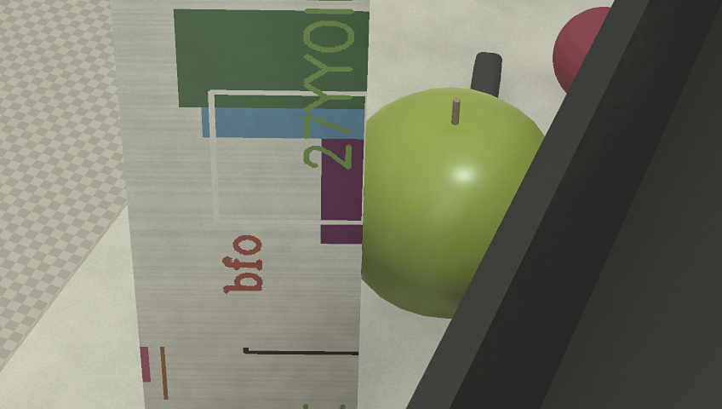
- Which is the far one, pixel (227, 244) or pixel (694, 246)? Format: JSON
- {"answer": "pixel (694, 246)"}
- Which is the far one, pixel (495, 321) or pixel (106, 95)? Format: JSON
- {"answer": "pixel (106, 95)"}
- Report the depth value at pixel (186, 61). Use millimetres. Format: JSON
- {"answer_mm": 520}
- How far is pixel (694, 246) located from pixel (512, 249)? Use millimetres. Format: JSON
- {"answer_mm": 184}
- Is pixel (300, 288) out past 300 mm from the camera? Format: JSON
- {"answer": true}
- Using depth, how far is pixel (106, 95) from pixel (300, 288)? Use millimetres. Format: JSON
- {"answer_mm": 1286}
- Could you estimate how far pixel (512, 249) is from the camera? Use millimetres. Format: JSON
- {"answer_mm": 562}
